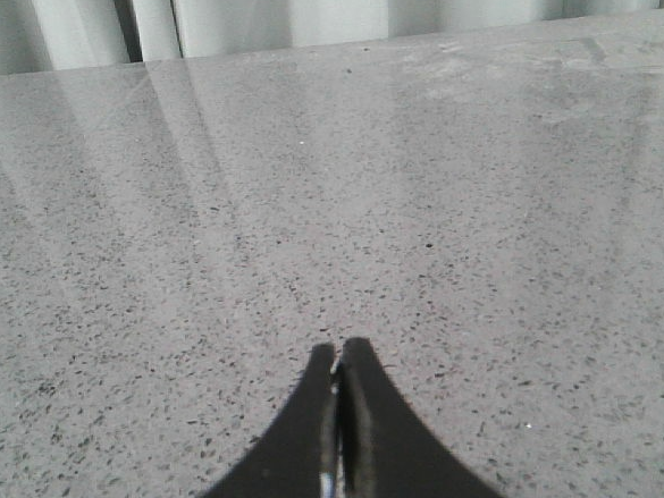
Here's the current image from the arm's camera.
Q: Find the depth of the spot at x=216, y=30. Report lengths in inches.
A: 24.0 in
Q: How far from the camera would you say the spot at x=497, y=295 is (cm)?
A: 22.9 cm
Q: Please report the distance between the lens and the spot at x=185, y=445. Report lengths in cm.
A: 18.4 cm
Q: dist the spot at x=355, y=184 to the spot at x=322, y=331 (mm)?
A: 125 mm
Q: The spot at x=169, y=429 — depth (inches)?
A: 7.5 in
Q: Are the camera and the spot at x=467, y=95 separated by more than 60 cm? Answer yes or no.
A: no
